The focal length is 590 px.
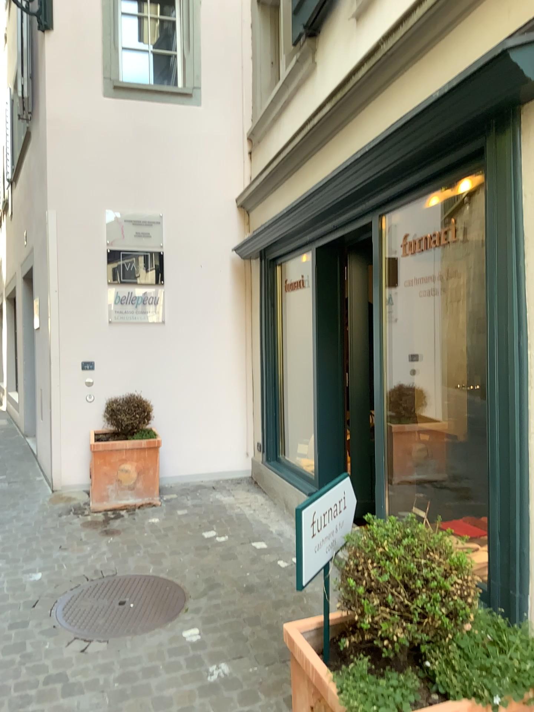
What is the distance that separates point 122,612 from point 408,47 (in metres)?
3.08

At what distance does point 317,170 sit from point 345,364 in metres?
1.38

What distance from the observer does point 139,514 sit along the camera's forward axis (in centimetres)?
459

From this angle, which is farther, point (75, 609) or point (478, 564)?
point (75, 609)

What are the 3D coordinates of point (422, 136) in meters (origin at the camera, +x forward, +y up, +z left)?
(2.36, 0.87, -0.62)

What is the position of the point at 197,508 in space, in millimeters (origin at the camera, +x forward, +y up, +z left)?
(4727, -1237, 564)

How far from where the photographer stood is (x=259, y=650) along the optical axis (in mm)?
2729

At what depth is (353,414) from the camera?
430 cm

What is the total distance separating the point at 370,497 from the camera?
4.25 metres

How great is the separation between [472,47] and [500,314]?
102 centimetres

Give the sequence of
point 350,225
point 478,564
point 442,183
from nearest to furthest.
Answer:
1. point 478,564
2. point 442,183
3. point 350,225

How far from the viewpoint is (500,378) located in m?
2.09

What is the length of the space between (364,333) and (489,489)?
213 cm

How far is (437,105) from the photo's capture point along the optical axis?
6.98 feet

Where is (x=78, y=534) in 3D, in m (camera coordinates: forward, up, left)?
(4.22, -1.28, 1.35)

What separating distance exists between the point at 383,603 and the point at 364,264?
9.50 ft

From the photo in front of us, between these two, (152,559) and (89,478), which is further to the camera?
(89,478)

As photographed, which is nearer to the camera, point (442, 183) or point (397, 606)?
point (397, 606)

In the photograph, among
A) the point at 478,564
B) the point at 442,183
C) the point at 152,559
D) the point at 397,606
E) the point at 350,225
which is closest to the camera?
the point at 397,606

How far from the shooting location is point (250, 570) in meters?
3.57

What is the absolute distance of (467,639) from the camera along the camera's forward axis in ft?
5.33

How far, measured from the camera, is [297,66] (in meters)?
4.32

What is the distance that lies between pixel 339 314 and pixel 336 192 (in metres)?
1.21
